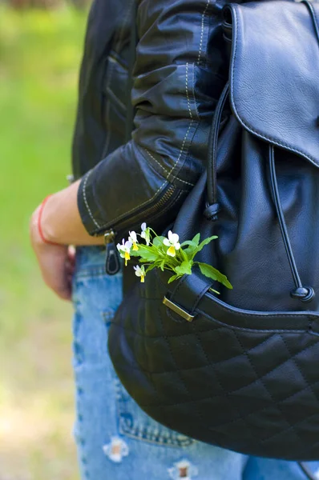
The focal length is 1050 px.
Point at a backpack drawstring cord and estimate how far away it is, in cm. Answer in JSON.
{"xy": [296, 279], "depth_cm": 111.2}
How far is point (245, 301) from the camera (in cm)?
113.1
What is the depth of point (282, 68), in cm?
114.1
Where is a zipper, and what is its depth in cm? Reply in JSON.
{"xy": [128, 224], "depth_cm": 123.2}
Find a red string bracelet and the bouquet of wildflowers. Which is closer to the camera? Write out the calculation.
Red string bracelet: pixel (39, 222), depth ≈ 134.5 cm
Bouquet of wildflowers: pixel (167, 254), depth ≈ 111.9 cm
Depths: 111.9 < 134.5
Answer: bouquet of wildflowers
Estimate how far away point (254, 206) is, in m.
1.129
